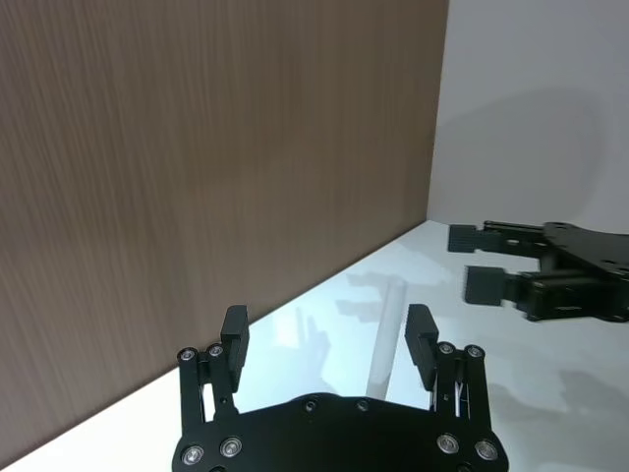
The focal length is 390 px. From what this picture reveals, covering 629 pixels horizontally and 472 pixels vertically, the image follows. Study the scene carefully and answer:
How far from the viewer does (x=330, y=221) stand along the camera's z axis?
56.6 centimetres

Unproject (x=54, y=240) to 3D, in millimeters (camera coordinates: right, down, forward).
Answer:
(-203, 2, 300)

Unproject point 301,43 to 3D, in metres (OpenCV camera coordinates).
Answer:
(-0.014, -0.213, 0.421)

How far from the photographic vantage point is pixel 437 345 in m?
0.16

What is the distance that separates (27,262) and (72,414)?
158mm

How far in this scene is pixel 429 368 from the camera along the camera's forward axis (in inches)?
6.07

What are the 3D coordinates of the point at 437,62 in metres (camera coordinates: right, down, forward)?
(0.210, -0.297, 0.651)

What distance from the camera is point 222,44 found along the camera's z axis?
1.166 feet

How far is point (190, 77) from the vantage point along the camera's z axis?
342 mm

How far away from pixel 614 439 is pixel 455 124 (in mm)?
511

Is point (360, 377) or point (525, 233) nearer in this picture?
point (525, 233)

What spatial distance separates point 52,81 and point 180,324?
0.25 metres

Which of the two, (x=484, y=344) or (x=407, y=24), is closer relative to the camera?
(x=484, y=344)

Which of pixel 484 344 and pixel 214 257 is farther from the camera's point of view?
pixel 484 344

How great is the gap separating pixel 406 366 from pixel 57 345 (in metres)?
0.34

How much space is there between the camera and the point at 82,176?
30.2 cm

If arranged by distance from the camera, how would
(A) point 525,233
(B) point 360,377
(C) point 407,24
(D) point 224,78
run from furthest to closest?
(C) point 407,24 → (B) point 360,377 → (D) point 224,78 → (A) point 525,233

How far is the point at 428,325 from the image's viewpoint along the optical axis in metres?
0.17

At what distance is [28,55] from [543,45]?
2.043 feet

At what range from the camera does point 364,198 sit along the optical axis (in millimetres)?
615

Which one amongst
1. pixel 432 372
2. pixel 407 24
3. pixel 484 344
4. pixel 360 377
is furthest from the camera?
pixel 407 24

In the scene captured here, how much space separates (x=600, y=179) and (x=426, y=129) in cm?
28.0

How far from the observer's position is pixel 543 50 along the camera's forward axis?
1.827 feet
